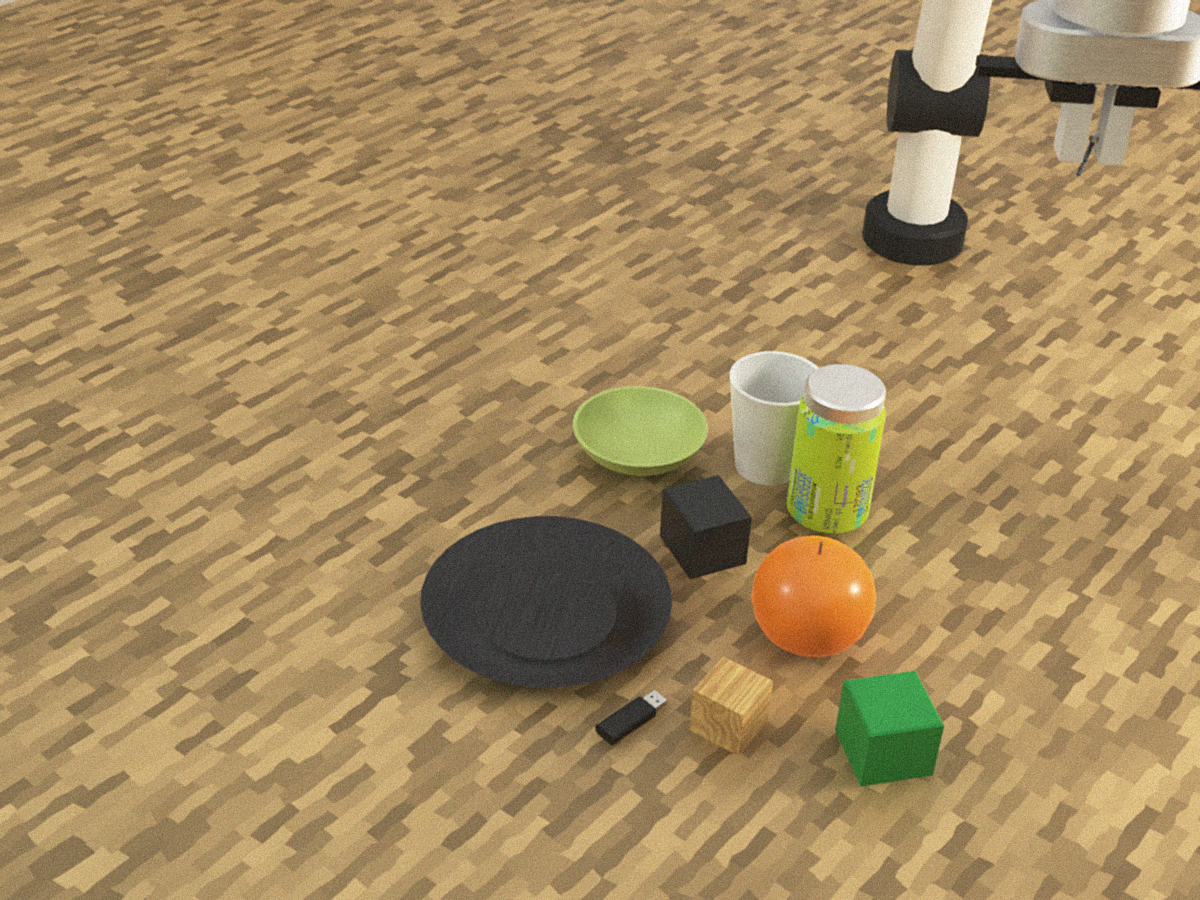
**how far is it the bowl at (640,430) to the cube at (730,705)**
About 33.4cm.

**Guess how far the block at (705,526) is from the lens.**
About 109.7cm.

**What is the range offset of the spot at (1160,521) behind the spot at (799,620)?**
About 17.0cm.

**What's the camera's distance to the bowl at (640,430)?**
About 125.6cm.

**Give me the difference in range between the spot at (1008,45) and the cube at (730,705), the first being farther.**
About 93.4cm.

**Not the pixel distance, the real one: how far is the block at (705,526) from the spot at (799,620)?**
About 11.2cm.

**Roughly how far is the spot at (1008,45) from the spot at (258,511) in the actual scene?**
About 118.5cm.

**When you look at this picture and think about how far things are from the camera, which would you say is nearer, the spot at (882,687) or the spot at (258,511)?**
The spot at (882,687).

